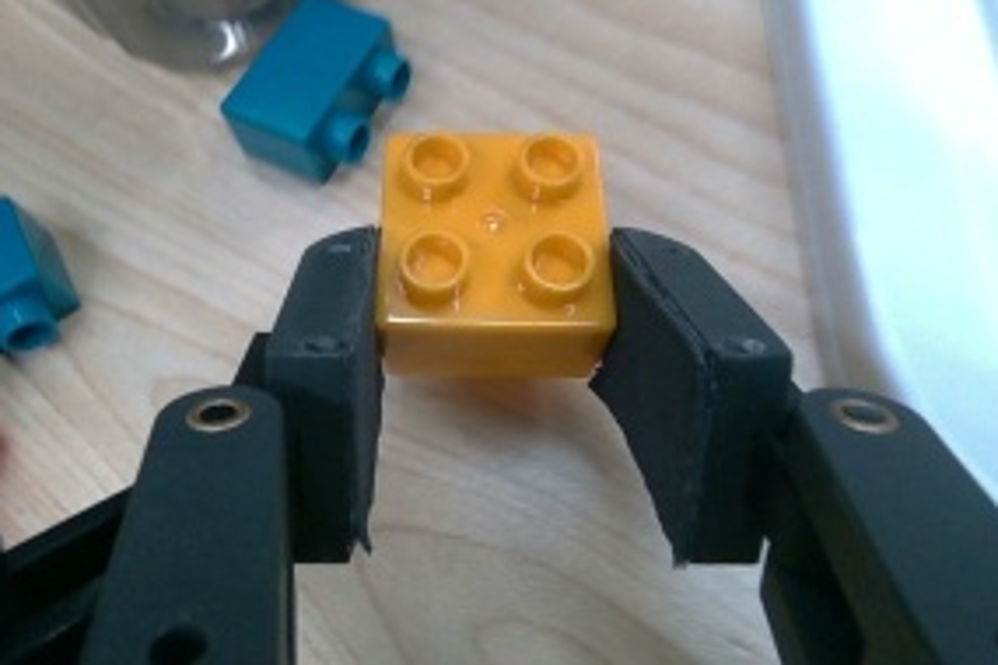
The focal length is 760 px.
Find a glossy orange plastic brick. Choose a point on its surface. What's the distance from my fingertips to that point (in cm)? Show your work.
Where the fingertips would meet: at (492, 289), depth ≈ 11.2 cm
Glossy orange plastic brick: at (491, 260), depth ≈ 9.3 cm
Forward = object depth − fingertip depth = 9.3 − 11.2 = -1.9 cm
Right of the fingertips ≈ -0.2 cm
Down from the fingertips ≈ -0.5 cm
Straight-line distance = √(forward² + right² + down²) = √((-1.9)² + (-0.2)² + (-0.5)²) = 2.0 cm
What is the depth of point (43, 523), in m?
0.123
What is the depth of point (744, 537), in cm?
7.5
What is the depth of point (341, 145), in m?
0.139
